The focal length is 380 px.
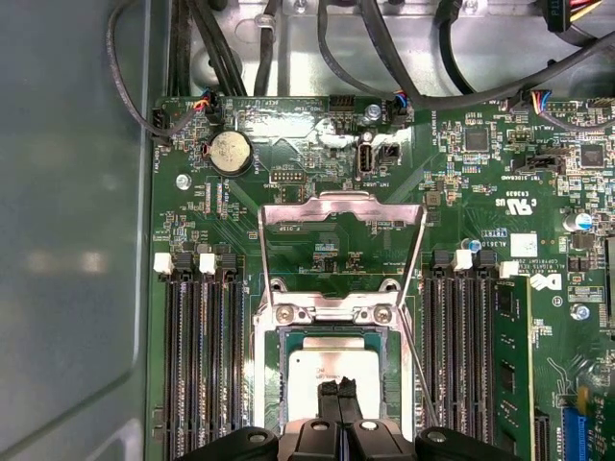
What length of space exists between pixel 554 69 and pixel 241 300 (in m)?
0.185

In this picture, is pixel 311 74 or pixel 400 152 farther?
pixel 311 74

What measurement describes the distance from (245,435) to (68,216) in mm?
94

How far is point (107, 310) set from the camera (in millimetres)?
154

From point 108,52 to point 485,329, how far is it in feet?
0.670

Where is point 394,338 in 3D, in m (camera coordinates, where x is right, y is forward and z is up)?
(0.042, 0.182, -0.049)

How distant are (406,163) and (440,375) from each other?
0.341 feet

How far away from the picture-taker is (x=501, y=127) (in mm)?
190

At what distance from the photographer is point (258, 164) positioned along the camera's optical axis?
0.190 m

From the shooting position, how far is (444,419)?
0.180m

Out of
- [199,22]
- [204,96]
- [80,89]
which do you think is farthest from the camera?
[199,22]

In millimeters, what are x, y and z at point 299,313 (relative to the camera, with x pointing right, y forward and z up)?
(-3, 180, -37)

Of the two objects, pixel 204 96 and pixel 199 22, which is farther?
pixel 199 22

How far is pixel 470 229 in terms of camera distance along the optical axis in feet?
0.615

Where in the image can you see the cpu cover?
(343, 203)

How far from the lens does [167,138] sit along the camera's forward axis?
190 mm

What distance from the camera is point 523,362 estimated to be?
0.155 meters

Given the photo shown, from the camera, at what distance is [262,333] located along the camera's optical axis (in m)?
0.183
